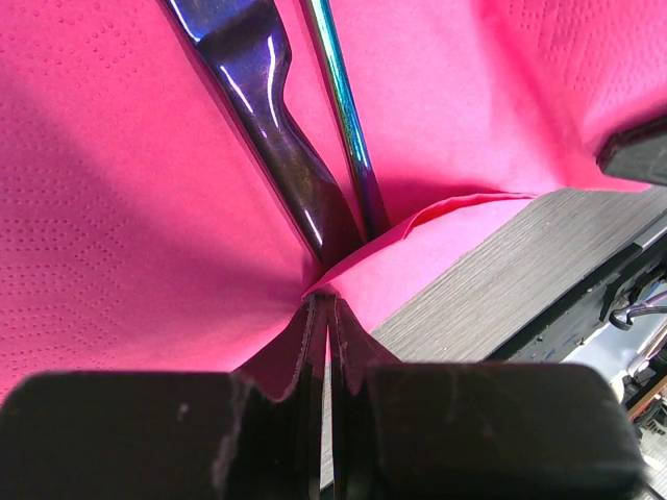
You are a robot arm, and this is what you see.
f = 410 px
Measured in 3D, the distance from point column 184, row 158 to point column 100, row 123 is 0.7 inches.
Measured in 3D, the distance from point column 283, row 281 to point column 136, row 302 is 1.8 inches.
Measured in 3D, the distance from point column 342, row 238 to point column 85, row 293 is 3.0 inches.
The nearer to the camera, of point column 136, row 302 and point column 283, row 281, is point column 136, row 302.
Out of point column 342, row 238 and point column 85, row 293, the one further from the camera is point column 342, row 238.
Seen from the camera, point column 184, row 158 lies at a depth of 3.8 inches.
